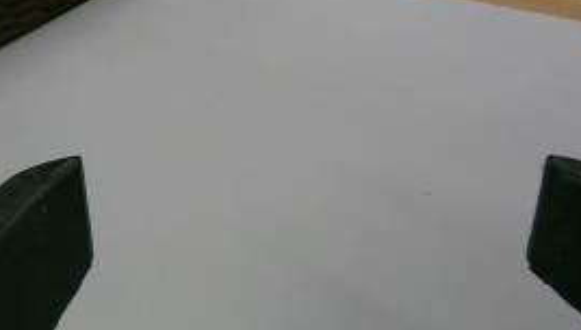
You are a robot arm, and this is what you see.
The z-distance from the camera to pixel column 508, row 298 is 21.5 cm.
Pixel column 302, row 46 lies at roughly 37.6 cm from the camera.
Pixel column 306, row 179 sits 27.6 cm from the camera.
Pixel column 107, row 3 is at a depth of 46.6 cm.
From the lens, pixel column 256, row 229 is about 25.3 cm away.
Pixel column 324, row 24 lies at roughly 39.6 cm from the camera.
